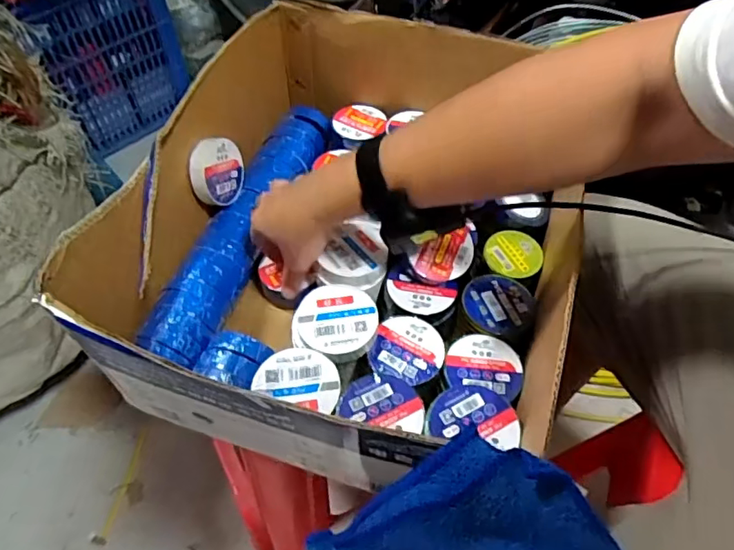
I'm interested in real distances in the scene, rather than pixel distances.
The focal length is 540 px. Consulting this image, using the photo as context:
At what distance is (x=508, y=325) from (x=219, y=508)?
0.62 metres

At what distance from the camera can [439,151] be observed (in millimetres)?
345

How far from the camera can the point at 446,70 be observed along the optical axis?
59.9cm

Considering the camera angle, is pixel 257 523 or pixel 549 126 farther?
pixel 257 523

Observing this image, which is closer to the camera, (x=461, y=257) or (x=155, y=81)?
(x=461, y=257)

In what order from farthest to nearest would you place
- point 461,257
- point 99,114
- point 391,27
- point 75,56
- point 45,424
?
point 99,114 → point 75,56 → point 45,424 → point 391,27 → point 461,257

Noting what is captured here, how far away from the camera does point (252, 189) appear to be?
57.9 centimetres

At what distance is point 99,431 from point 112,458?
5.5 cm

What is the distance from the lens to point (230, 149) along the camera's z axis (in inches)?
21.67

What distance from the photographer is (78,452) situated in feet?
2.98

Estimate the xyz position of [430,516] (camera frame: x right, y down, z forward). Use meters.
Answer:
(0.028, 0.106, 0.238)

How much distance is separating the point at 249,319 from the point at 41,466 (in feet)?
1.89

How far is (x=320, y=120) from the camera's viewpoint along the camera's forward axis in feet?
2.13

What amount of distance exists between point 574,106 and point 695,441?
0.25 meters

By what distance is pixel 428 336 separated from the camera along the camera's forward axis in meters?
0.47

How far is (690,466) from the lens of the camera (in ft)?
1.23

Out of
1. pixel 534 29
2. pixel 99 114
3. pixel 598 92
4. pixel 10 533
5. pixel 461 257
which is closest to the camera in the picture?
pixel 598 92

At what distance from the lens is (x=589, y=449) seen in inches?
24.99

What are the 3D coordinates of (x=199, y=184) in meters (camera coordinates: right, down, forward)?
(-0.164, -0.089, 0.532)

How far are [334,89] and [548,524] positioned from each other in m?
0.55

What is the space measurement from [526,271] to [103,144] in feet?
3.63

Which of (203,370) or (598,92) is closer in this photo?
(598,92)

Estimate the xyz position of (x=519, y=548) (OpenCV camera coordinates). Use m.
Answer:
(0.068, 0.121, 0.241)
